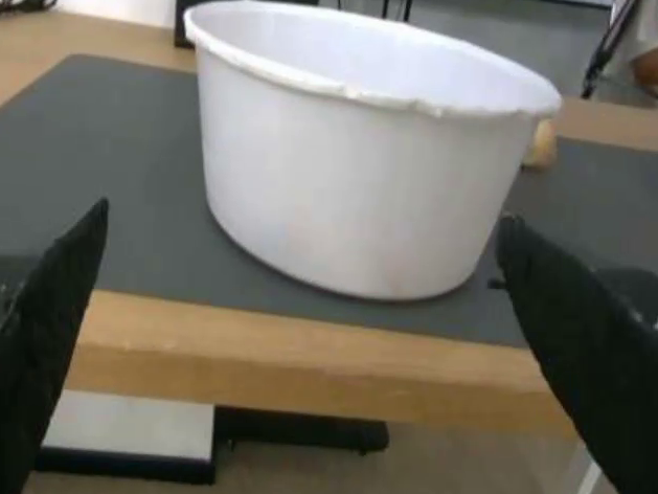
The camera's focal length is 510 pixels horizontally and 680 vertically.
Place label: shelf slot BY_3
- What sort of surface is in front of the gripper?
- A wooden table with a dark grey mat
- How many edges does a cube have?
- A cube has 12 edges.
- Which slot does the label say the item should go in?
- The label says it should go in slot BY_3.
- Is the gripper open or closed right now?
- The gripper is open, with its two dark fingers spread wide apart.
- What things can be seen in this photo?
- There is a white tub, a dark grey mat, a wooden table, two black gripper fingers, a partly hidden tan object behind the tub, and a flat light-coloured object with dark edges below the table.
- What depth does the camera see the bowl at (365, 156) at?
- around 25.3 centimeters
